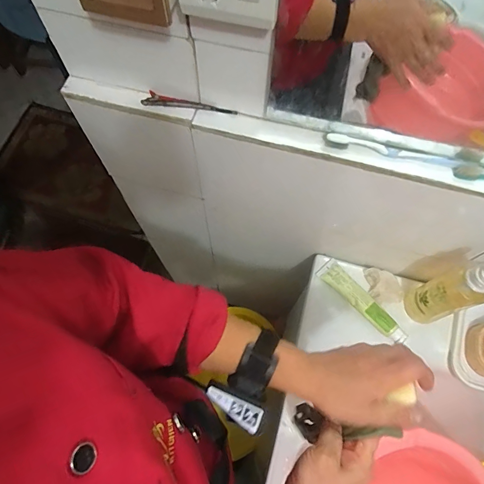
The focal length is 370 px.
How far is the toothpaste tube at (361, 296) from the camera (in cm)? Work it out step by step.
Edges: (324, 264), (404, 343)
Actual span across the line of sight ≈ 20.5 cm
Span in the image = √((404 − 324)² + (343 − 264)²) = 112 px
Distance from the camera = focal length × actual span ÷ span in the image = 370 × 20.5 ÷ 112 = 67.7 cm
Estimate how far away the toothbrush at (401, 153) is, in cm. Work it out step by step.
Edges: (323, 138), (463, 163)
Actual span across the line of sight ≈ 17.0 cm
Span in the image = √((463 − 323)² + (163 − 138)²) = 142 px
Distance from the camera = focal length × actual span ÷ span in the image = 370 × 17.0 ÷ 142 = 44.3 cm
